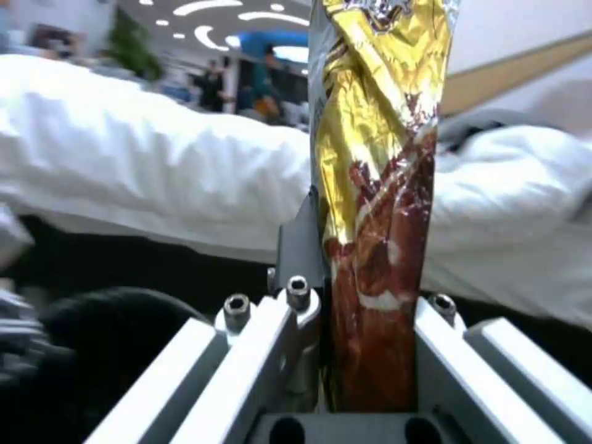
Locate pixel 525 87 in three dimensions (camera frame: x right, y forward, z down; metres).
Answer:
(1.191, 1.551, -0.527)

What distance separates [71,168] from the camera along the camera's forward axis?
1.845 ft

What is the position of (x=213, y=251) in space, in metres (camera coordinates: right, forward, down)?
(-0.194, 0.694, 0.052)

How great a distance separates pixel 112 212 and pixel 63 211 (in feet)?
0.30

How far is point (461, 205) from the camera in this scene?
703mm

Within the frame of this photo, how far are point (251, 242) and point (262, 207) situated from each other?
6.9cm

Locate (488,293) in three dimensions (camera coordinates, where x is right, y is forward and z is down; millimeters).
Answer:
(513, 797, 143)

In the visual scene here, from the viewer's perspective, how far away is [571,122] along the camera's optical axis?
4.181 feet

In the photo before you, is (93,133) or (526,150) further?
(526,150)

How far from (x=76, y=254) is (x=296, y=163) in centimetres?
53.3

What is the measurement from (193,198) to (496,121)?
1.03 m

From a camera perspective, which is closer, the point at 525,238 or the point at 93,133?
the point at 93,133

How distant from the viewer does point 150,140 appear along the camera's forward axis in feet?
1.95

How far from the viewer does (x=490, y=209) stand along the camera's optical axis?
2.359ft

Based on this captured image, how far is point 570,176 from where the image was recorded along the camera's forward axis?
81.3 cm

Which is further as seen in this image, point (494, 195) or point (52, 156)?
point (494, 195)

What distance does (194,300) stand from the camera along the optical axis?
73.6cm

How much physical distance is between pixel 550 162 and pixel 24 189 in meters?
1.26

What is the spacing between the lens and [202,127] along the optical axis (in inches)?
25.05

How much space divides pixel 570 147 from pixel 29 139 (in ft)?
4.36

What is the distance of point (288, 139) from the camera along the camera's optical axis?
0.68 m
